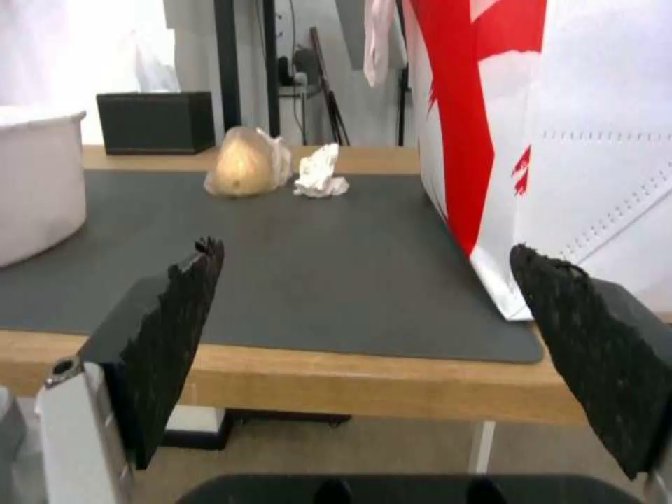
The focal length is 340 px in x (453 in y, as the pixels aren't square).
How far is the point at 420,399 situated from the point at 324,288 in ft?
0.369

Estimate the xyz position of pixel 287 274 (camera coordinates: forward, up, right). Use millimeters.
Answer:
(311, -16, -44)

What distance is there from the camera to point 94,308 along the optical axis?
0.277m

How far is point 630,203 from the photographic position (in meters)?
0.205

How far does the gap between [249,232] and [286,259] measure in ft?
0.256

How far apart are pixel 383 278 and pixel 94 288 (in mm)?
257

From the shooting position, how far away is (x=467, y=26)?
232 millimetres

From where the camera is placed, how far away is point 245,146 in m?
0.480

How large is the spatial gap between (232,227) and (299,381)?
22.9cm

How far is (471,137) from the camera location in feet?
0.800

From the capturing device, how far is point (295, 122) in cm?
188.6

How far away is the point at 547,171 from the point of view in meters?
0.212

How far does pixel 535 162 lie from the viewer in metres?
0.213

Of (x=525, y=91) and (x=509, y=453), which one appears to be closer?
(x=525, y=91)

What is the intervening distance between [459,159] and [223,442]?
1.144 meters

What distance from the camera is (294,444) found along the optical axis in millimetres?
1167

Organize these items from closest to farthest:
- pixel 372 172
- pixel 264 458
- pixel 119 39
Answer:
pixel 372 172 < pixel 119 39 < pixel 264 458

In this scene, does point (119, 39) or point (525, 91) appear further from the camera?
point (119, 39)

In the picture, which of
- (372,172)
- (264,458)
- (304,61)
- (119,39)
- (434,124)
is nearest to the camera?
(434,124)

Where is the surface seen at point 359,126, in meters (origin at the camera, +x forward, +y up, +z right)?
(2.896, 0.797, 0.202)

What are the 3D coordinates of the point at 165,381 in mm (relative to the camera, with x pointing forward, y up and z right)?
(89, -26, -45)

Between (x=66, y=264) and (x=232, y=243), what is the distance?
15.8cm
